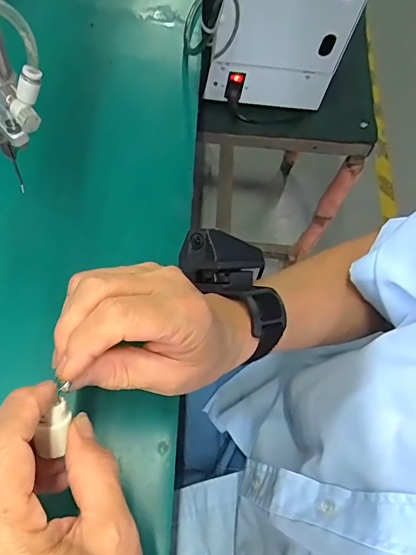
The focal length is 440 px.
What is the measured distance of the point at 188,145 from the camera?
41.8 centimetres

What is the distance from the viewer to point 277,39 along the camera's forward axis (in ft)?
2.588

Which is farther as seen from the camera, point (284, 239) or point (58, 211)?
point (284, 239)

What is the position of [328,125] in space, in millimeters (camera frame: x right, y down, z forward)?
(190, -247, 840)

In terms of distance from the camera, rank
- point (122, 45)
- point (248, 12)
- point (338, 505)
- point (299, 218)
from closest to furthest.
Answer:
point (338, 505), point (122, 45), point (248, 12), point (299, 218)

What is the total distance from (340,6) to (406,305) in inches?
22.10

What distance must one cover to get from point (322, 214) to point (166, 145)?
0.621 m

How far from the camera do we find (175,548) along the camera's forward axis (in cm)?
41.0

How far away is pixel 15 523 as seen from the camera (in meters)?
0.141

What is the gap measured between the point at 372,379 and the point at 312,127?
64.0 cm

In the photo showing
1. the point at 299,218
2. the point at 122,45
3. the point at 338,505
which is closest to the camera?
the point at 338,505

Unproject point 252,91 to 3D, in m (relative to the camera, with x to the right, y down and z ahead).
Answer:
(0.063, -0.307, 0.829)

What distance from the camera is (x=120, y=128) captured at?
1.444ft

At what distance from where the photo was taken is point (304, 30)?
0.764m

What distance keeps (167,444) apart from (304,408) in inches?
4.38

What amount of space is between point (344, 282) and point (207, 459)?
271 millimetres

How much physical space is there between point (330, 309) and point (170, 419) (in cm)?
14.9

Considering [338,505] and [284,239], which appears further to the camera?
[284,239]

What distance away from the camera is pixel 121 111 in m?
0.455

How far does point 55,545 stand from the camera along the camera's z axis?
148 millimetres

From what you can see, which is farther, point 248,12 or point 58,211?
point 248,12

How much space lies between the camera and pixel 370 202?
1580mm

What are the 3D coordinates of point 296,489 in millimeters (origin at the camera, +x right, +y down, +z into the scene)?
(55, 140, 283)
